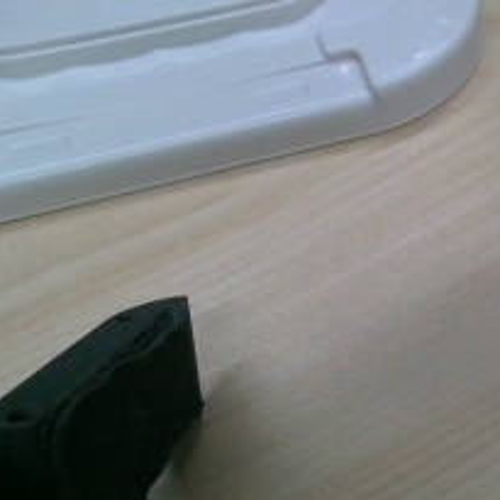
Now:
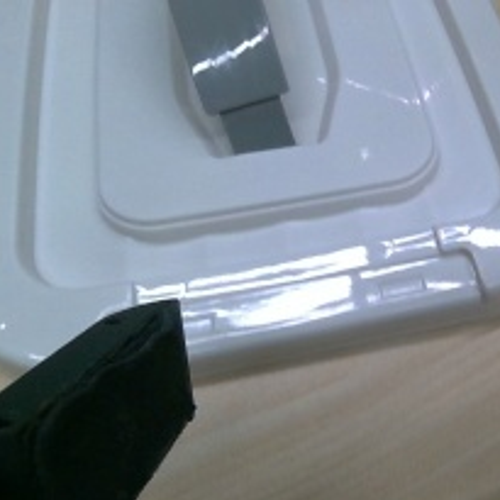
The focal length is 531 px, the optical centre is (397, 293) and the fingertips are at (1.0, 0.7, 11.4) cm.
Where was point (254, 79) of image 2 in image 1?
out of view
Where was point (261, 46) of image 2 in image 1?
out of view
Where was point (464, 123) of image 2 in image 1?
out of view
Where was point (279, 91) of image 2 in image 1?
out of view
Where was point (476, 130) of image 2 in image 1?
out of view
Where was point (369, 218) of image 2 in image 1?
[251, 41]
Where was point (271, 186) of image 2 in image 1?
[138, 11]
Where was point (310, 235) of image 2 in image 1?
[185, 61]
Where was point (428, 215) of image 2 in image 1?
[315, 30]
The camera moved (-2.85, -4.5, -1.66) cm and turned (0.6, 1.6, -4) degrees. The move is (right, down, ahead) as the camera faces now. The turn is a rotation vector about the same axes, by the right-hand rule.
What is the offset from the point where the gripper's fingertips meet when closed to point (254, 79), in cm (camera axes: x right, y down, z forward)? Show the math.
Match in image 1: out of view, so can't triangulate
Estimated depth ≈ 14.6 cm
Right of the camera = (x - centre x) × depth / focal length = (254 - 397) × 14.6 / 531 = -3.9 cm
Down from the camera = (y - centre y) × depth / focal length = (79 - 293) × 14.6 / 531 = -5.9 cm
From the fingertips = (right, down, depth) - fingertips = (-3.9, -5.9, 14.6) - (1.0, 0.7, 11.4) = (-4.9, -6.6, 3.2) cm
Between the fingers? no
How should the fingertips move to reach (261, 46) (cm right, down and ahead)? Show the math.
Match in image 1: out of view, so can't triangulate
Estimated depth ≈ 14.5 cm
Right of the camera = (x - centre x) × depth / focal length = (261 - 397) × 14.5 / 531 = -3.7 cm
Down from the camera = (y - centre y) × depth / focal length = (46 - 293) × 14.5 / 531 = -6.7 cm
From the fingertips = (right, down, depth) - fingertips = (-3.7, -6.7, 14.5) - (1.0, 0.7, 11.4) = (-4.7, -7.4, 3.1) cm
Between the fingers? no
